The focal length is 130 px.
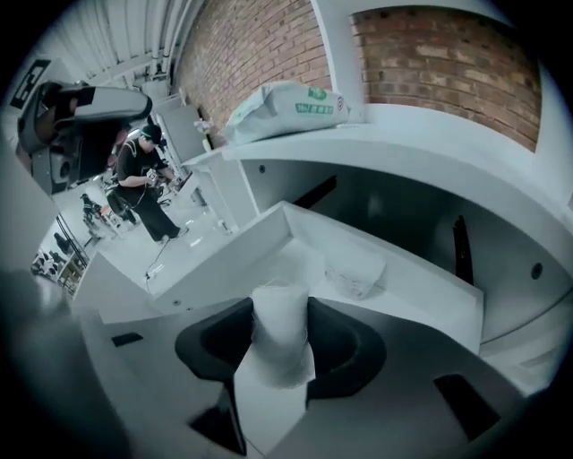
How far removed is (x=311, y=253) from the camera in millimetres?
237

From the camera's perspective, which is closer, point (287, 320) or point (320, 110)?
point (287, 320)

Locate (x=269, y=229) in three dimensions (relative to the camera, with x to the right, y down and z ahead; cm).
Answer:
(-2.6, -0.2, 24.2)

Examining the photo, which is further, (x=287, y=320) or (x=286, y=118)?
(x=286, y=118)

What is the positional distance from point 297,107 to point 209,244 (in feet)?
4.368

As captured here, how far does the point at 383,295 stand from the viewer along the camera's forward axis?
0.159 metres

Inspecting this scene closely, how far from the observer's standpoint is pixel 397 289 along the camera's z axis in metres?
0.146

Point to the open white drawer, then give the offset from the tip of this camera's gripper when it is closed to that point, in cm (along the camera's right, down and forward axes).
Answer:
[229,255], offset (-8.0, -1.4, 9.8)

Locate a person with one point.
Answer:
(142, 179)

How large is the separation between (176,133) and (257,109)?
6.914 ft

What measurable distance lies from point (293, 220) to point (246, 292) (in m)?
0.146

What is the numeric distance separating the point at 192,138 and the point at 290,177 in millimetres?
2047

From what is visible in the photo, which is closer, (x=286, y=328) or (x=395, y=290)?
(x=286, y=328)

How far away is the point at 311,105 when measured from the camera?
11.6cm

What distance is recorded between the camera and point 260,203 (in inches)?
9.53

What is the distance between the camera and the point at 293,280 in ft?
0.680

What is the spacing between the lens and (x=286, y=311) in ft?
0.297

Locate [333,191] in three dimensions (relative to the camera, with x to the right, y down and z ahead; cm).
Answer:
(14.6, -11.7, 38.1)

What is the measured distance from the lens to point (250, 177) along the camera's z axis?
0.688ft
